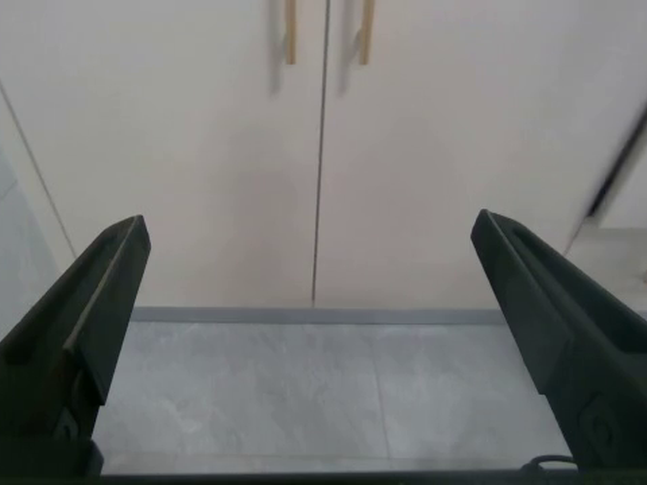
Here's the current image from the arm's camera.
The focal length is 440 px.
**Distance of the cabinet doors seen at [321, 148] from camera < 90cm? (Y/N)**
Y

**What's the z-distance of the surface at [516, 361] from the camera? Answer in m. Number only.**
0.918

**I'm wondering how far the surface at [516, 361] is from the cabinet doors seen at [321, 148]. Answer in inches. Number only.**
24.3

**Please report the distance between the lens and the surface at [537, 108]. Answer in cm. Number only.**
59.4

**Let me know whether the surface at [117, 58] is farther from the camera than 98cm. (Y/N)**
N

